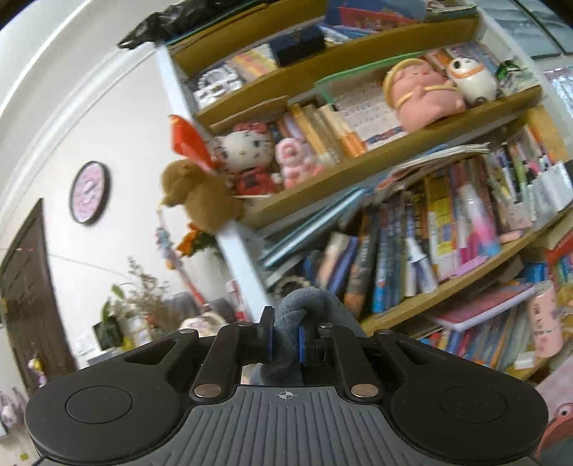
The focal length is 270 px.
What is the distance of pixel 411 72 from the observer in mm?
419

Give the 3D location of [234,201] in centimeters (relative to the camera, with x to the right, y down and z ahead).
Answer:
(-10.0, -8.7, 49.2)

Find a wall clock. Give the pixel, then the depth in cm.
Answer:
(90, 191), 94.9 cm

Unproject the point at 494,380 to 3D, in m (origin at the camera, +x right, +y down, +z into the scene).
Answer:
(0.059, 0.038, 0.052)

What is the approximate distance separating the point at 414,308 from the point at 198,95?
676 mm

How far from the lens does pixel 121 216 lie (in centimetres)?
91.1

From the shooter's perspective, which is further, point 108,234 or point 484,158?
point 108,234

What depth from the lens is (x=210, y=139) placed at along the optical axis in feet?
1.806

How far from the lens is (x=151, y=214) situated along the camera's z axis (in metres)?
0.875

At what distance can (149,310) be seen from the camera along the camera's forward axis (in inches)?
25.33

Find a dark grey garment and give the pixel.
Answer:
(308, 304)

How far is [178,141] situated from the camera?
0.440 m

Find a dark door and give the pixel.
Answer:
[25,294]

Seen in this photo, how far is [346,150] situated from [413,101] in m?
0.191

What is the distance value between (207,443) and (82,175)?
1406 millimetres

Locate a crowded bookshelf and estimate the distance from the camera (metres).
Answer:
(394, 150), 0.454 metres

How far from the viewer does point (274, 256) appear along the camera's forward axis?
492 millimetres

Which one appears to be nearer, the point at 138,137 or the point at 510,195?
the point at 510,195

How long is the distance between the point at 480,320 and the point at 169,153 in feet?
3.453

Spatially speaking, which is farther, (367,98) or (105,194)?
(105,194)

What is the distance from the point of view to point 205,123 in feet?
1.859
